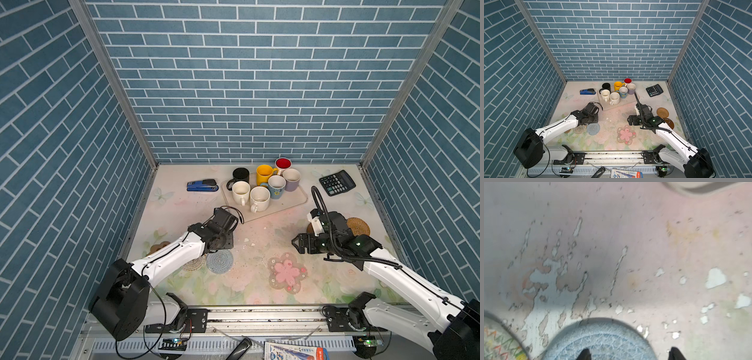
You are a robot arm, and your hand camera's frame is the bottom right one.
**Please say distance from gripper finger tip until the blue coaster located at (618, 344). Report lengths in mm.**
approx. 66mm

